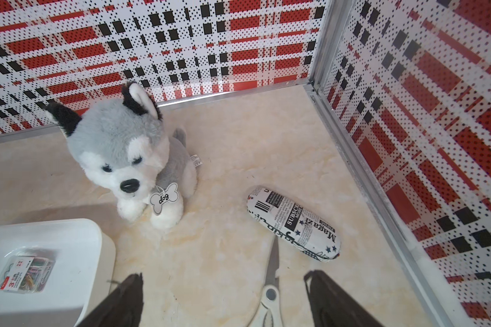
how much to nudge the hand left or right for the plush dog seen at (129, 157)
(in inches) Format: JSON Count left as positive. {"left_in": 4.3}
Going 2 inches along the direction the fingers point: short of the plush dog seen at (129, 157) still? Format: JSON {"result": true}
